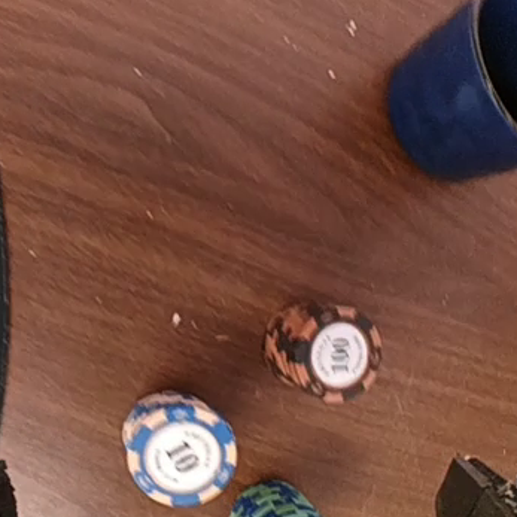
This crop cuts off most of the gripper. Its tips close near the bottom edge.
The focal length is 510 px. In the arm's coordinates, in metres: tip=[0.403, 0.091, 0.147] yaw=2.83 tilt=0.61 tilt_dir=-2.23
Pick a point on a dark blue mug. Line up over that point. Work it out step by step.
Dark blue mug: pixel (507, 54)
Spot straight below the gripper: (179, 417)
Error right in the picture ≈ 0.178 m
Error up in the picture ≈ 0.170 m
Picture right, in the arm's axes = (cos(yaw), sin(yaw)) = (cos(2.83), sin(2.83)) = (-0.952, 0.307)
Picture up, in the arm's axes = (-sin(yaw), cos(yaw)) = (-0.307, -0.952)
Move = error right · picture right + error up · picture up = 0.178 · (-0.952, 0.307) + 0.170 · (-0.307, -0.952) = (-0.222, -0.107) m
Goal = tip + move = (0.403, 0.091) + (-0.222, -0.107) = (0.181, -0.016) m
Distance to move = √((-0.222)² + (-0.107)²) = 0.246 m
Lined up already (within 0.02 m)? 0.246 ≥ 0.02, so no
